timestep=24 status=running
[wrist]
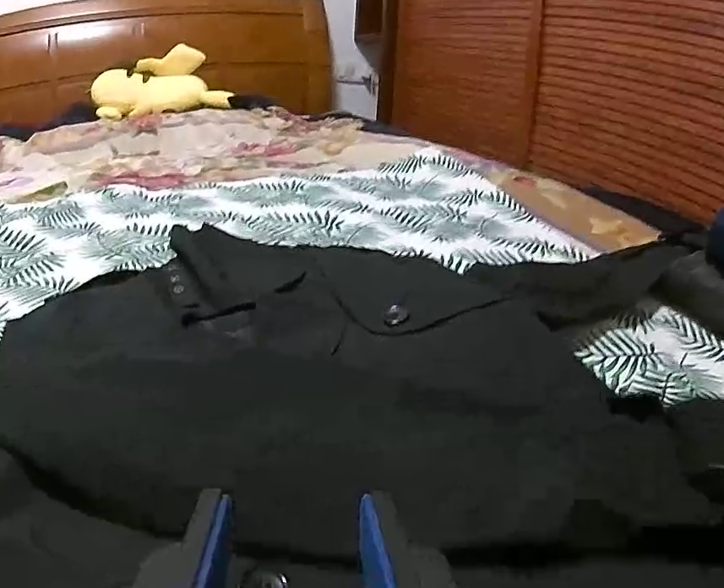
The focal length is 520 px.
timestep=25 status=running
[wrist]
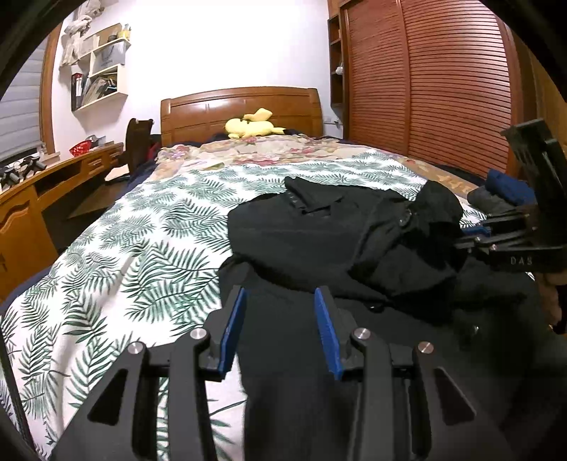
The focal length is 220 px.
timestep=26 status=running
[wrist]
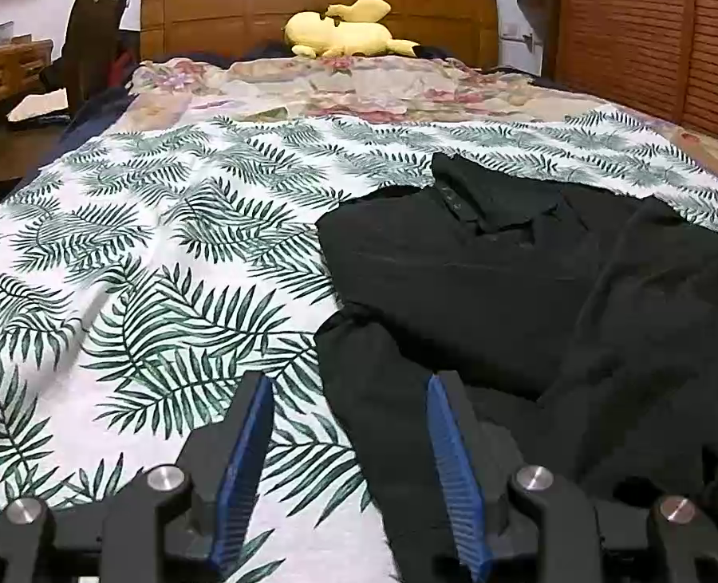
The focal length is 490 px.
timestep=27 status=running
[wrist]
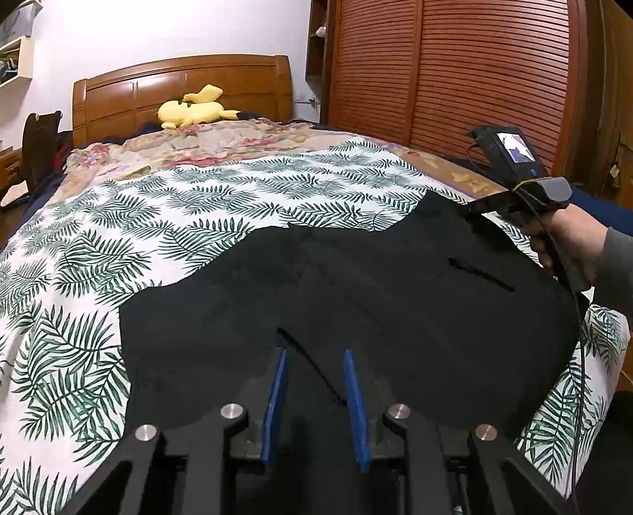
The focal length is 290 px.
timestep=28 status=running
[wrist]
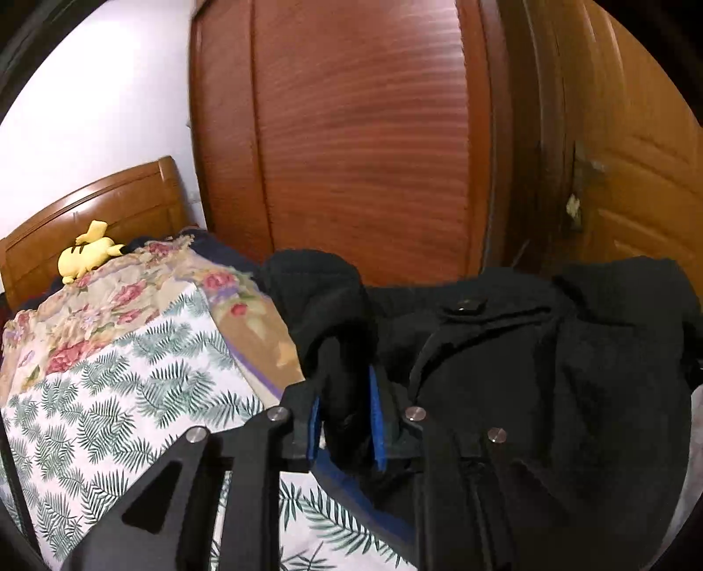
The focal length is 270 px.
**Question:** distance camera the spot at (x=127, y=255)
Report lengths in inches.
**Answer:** 41.2

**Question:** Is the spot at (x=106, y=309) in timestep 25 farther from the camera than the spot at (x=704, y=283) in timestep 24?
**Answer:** nope

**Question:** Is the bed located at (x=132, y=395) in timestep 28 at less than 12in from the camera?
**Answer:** nope

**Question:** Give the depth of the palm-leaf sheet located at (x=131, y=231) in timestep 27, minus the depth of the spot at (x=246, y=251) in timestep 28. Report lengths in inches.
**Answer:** -26.3

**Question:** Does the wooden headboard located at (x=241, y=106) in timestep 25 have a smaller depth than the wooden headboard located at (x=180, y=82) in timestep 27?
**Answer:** nope

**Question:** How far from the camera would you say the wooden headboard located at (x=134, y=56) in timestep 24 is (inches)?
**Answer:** 62.2

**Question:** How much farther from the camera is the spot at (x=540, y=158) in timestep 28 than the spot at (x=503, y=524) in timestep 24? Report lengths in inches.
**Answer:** 15.4

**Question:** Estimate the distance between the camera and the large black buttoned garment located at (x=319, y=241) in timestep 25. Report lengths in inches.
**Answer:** 12.6

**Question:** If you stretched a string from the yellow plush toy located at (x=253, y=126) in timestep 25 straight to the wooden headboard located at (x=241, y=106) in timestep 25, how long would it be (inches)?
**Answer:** 11.1

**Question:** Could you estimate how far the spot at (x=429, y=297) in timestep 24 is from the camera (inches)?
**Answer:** 18.1

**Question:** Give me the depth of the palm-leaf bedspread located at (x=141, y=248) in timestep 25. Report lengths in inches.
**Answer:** 13.5

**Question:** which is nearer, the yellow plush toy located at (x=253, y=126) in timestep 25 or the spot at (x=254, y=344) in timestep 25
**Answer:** spot at (x=254, y=344) in timestep 25

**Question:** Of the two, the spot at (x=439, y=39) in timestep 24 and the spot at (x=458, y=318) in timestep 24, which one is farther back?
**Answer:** spot at (x=439, y=39) in timestep 24

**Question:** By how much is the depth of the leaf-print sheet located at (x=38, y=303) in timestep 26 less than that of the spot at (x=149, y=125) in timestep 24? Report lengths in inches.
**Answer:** 43.0

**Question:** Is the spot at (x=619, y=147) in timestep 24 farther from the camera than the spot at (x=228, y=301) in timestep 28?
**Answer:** yep

